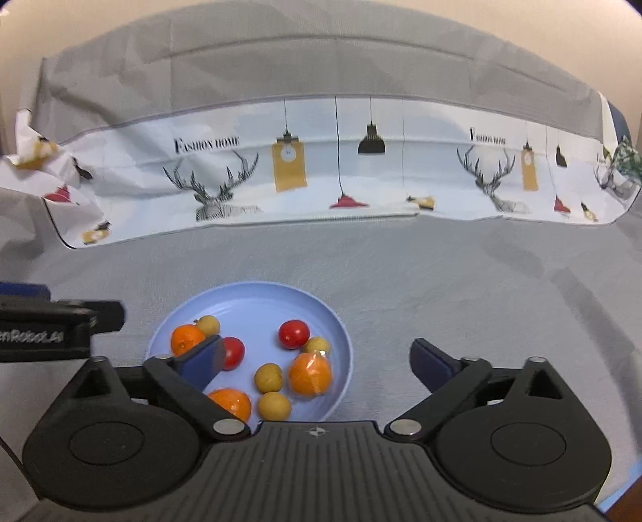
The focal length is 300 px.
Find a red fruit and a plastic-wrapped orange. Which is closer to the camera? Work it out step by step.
Red fruit: pixel (293, 332), depth ≈ 27.9 cm
Plastic-wrapped orange: pixel (308, 374), depth ≈ 23.4 cm
Compare the depths: 23.4 < 27.9
Closer: plastic-wrapped orange
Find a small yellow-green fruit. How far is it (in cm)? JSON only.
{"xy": [275, 406], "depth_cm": 21.8}
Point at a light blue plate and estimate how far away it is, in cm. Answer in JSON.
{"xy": [250, 310], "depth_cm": 32.7}
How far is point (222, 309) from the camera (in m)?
0.323
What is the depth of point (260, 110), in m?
0.500
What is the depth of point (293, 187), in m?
0.564
